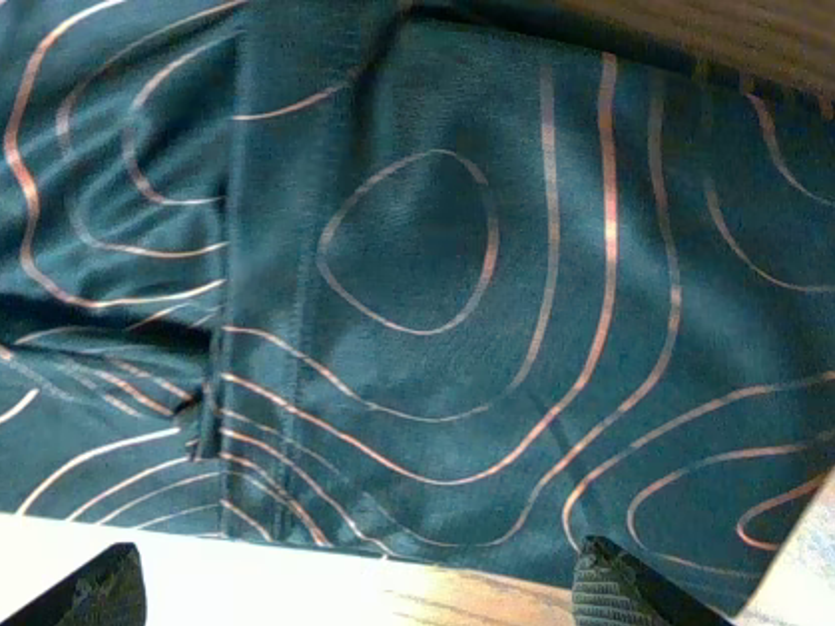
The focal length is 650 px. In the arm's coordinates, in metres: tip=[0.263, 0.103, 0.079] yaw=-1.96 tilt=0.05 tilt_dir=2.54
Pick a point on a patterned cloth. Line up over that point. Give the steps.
Patterned cloth: pixel (421, 282)
Where the gripper would land: (359, 344)
Gap right in the image ≈ 0.016 m
Gap up in the image ≈ 0.017 m
Image right, in the arm's axes = (cos(yaw), sin(yaw)) = (cos(-1.96), sin(-1.96)) = (-0.379, -0.925)
Image up, in the arm's axes = (-sin(yaw), cos(yaw)) = (0.925, -0.379)
Move = gap right · image right + gap up · image up = 0.016 · (-0.379, -0.925) + 0.017 · (0.925, -0.379) = (0.010, -0.021) m
New position = tip + move = (0.263, 0.103) + (0.010, -0.021) = (0.273, 0.082) m
Distance to move = √(0.010² + (-0.021)²) = 0.023 m
Lined up to begin with (within 0.02 m)? 0.023 ≥ 0.02, so no
